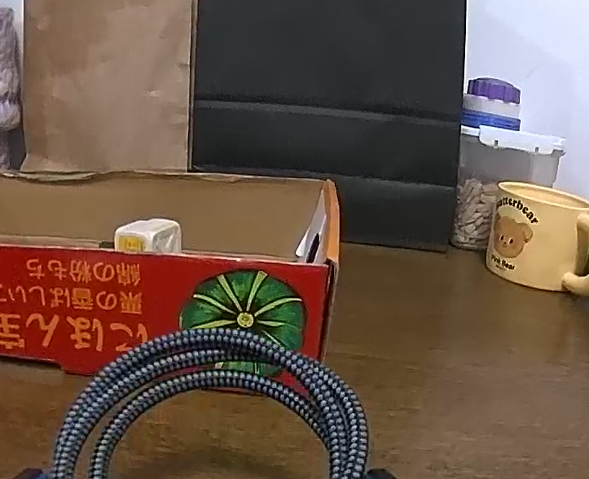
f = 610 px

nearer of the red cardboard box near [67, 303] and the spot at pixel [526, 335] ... red cardboard box near [67, 303]
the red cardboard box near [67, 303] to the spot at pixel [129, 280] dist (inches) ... 1.4
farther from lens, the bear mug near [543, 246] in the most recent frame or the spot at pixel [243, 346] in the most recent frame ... bear mug near [543, 246] in the most recent frame
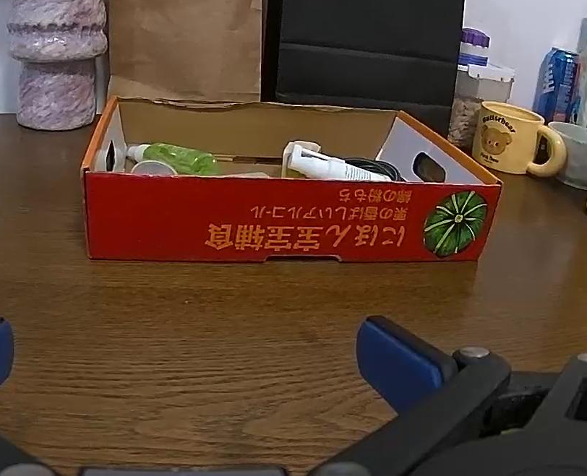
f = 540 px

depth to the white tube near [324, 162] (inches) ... 20.1
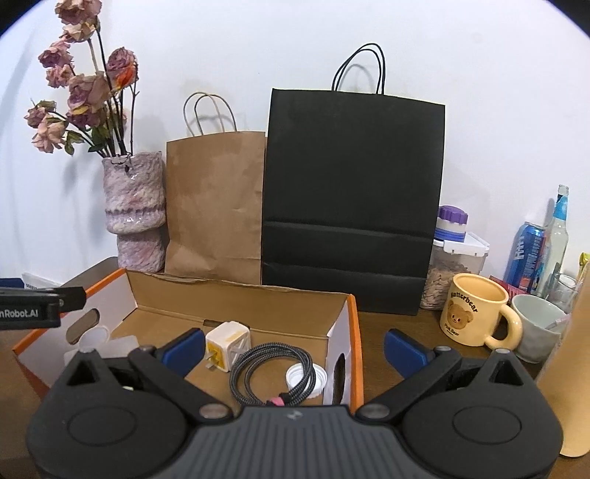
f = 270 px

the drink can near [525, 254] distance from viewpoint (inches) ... 15.9
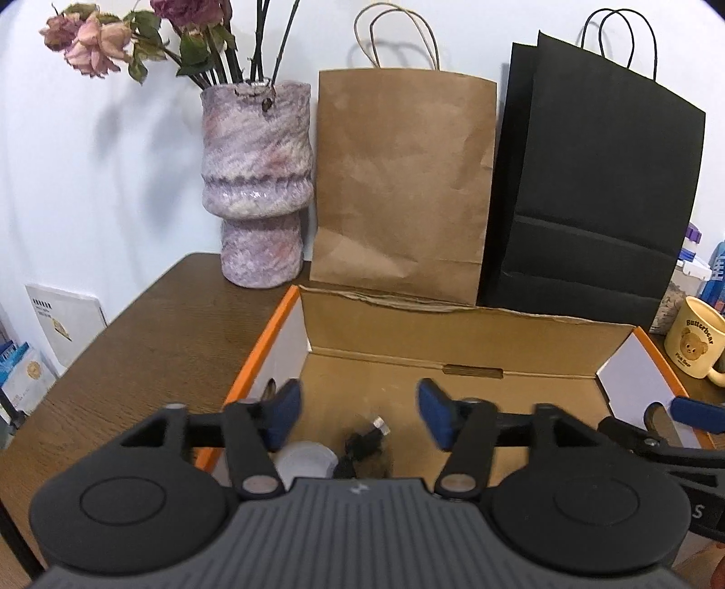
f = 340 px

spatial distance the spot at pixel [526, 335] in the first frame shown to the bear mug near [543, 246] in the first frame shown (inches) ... 4.8
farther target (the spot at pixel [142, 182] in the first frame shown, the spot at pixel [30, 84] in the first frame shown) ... spot at pixel [30, 84] in the first frame shown
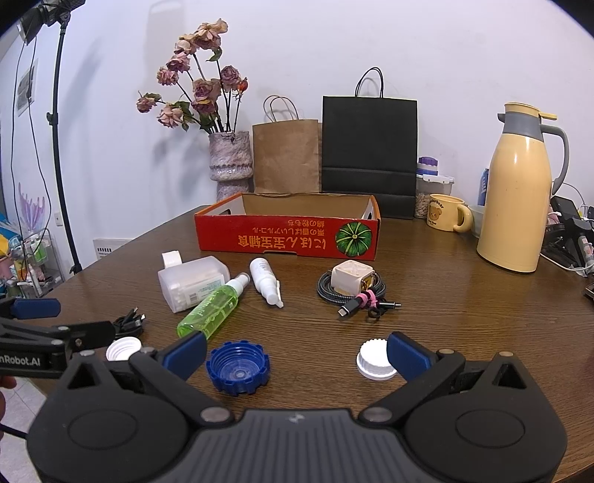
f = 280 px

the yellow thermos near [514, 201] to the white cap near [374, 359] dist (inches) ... 15.3
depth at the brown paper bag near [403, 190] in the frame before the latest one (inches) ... 14.0
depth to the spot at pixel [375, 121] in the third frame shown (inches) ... 12.7
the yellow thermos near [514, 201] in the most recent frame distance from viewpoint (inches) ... 14.1
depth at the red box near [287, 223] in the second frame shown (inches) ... 15.4
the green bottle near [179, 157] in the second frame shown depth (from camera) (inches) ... 19.0
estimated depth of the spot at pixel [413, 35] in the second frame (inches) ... 26.1
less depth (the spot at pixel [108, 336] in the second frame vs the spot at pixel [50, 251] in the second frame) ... spot at pixel [108, 336] in the second frame
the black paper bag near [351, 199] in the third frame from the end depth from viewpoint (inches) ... 14.4
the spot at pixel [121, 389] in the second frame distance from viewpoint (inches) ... 10.5
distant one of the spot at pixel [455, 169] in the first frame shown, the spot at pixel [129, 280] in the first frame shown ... spot at pixel [455, 169] in the first frame shown
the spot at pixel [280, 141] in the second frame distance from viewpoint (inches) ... 23.5
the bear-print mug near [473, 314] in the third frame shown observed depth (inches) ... 12.2
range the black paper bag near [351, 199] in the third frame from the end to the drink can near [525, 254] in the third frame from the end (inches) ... 15.2
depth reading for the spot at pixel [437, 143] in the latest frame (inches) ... 27.2
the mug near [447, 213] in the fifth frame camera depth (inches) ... 23.1
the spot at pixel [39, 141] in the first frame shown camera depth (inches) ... 25.4
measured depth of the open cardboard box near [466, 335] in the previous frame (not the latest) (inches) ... 10.9
